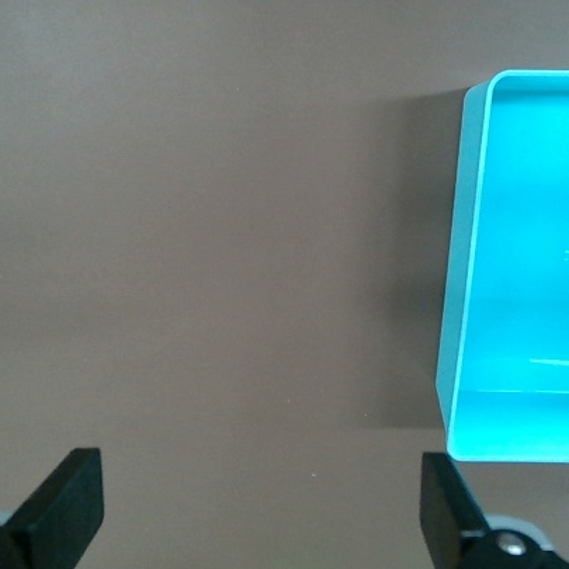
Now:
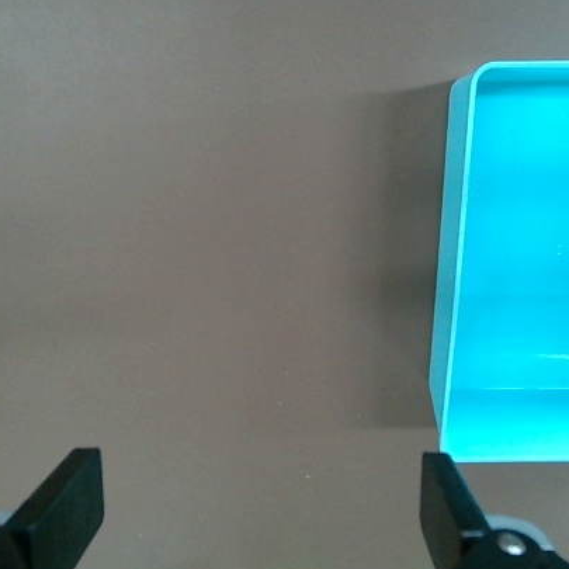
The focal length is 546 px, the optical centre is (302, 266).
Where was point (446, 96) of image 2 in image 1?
[460, 103]
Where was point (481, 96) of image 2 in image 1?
[496, 104]
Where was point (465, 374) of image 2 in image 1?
[472, 376]
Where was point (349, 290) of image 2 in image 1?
[360, 291]
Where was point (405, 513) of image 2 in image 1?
[408, 513]
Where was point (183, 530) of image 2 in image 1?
[189, 525]
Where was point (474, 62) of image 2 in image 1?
[488, 71]
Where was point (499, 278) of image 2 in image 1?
[507, 283]
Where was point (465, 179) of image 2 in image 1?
[479, 184]
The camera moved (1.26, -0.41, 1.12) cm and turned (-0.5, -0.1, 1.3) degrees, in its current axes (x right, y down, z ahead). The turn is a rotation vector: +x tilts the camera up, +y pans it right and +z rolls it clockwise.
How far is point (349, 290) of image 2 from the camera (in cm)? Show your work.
Same point in image 1: (360, 291)
Lens distortion: small
With the camera's turn undone = (360, 291) rotated by (0.5, 0.1, -1.3) degrees = (361, 285)
Parallax in x = 361 - 349 = 12 px
Pixels from centre = 361 - 302 = 59 px
Depth = (focal length * move right - pixels from centre * move ahead) / parallax = (546 * 1.26 - 59 * 1.12) / 12 = (687.96 - 66.08) / 12 = 621.88 / 12 = 51.8 cm
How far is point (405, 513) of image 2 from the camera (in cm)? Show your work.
Same point in image 1: (408, 513)
Lens distortion: small
With the camera's turn undone = (408, 513) rotated by (0.5, 0.1, -1.3) degrees = (414, 505)
Parallax in x = 414 - 405 = 9 px, too small to triangulate
Estimated depth: about 59.3 cm
